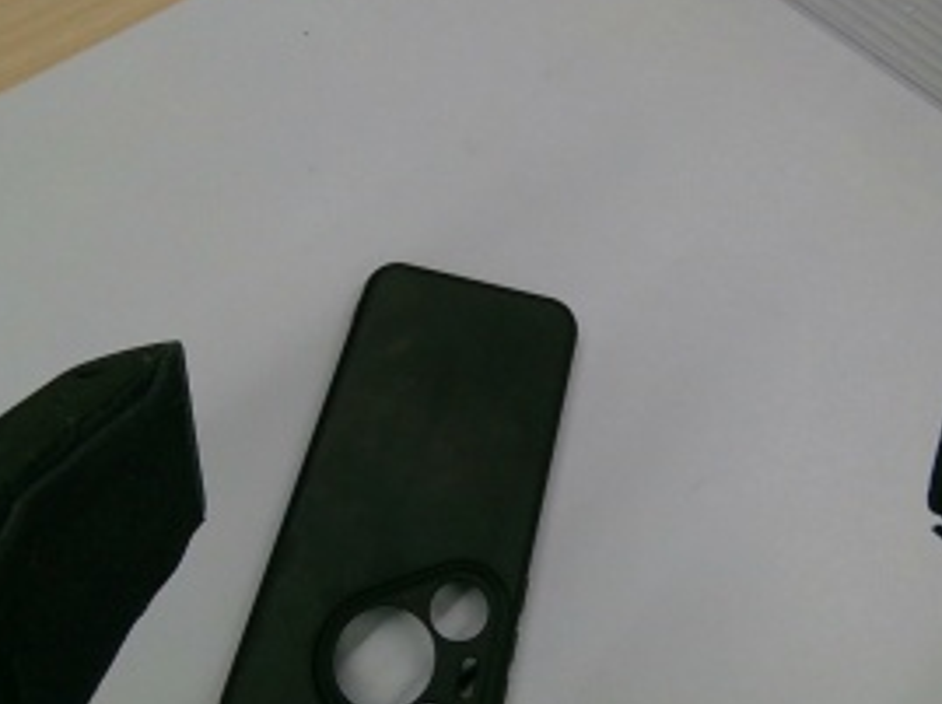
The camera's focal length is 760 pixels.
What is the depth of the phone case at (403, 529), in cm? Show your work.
Real size ≈ 7.6 cm
Edges: (292, 501), (530, 561)
Apparent size = √((530 - 292)² + (561 - 501)²) = 245 px
Depth = focal length · real size / apparent size = 760 · 7.6 / 245 = 23.6 cm
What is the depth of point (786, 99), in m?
0.340
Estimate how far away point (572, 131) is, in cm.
32.0
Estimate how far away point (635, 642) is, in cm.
23.6
